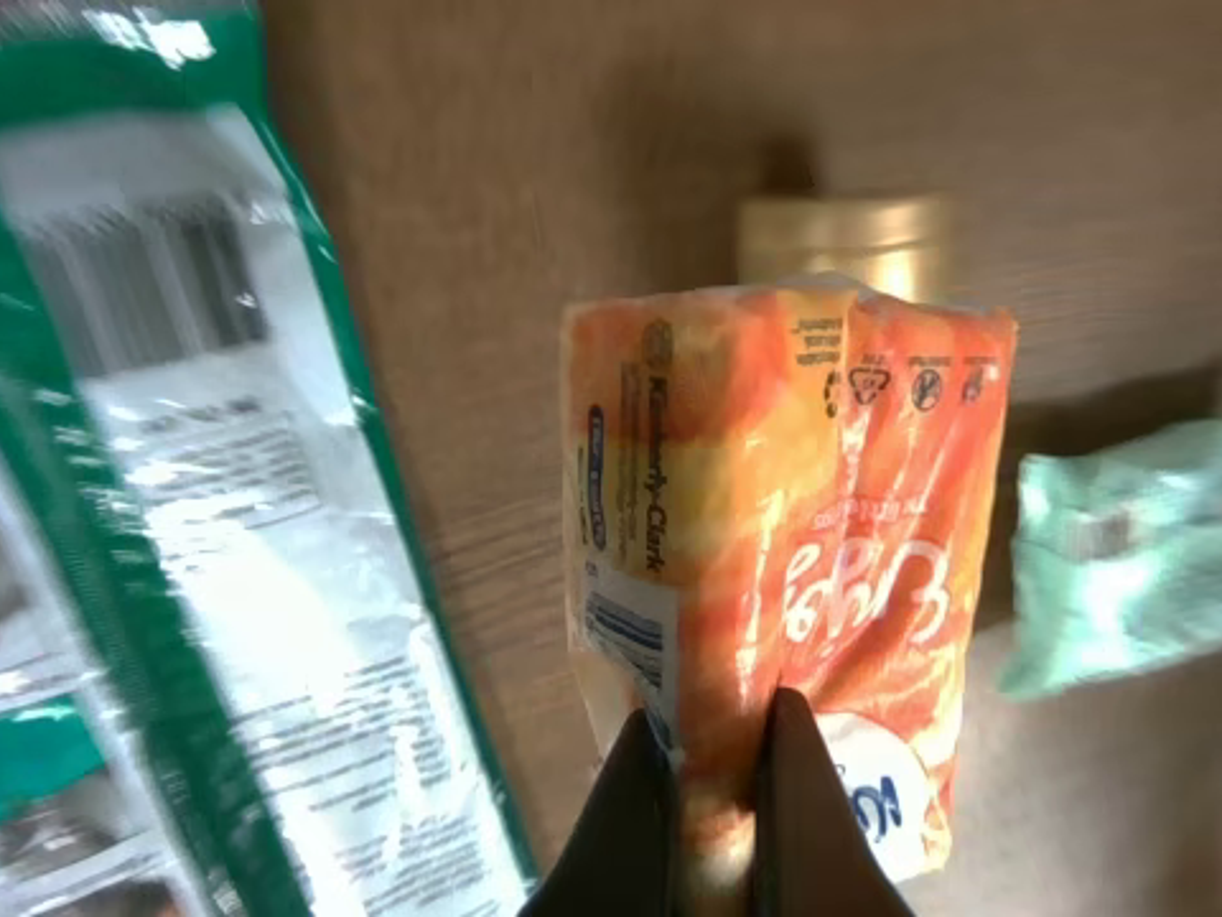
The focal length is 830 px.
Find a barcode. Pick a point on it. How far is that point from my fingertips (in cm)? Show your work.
Where the fingertips would meet: pixel (691, 755), depth ≈ 9.5 cm
Barcode: pixel (138, 268), depth ≈ 16.4 cm
Forward = object depth − fingertip depth = 16.4 − 9.5 = 6.9 cm
Right of the fingertips ≈ -11.1 cm
Down from the fingertips ≈ -7.2 cm
Total distance = √(forward² + right² + down²) = √(6.9² + (-11.1)² + (-7.2)²) = 14.9 cm
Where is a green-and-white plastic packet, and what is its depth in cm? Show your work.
Location: (1172, 548)
Edge pixels: (1156, 434), (1203, 651)
Apparent size = √((1203 − 1156)² + (651 − 434)²) = 222 px
Real size ≈ 6.6 cm
Distance = focal length × real size / apparent size = 830 × 6.6 / 222 = 24.7 cm
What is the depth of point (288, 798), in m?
0.202
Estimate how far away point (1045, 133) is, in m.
0.233
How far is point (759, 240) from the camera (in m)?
0.190
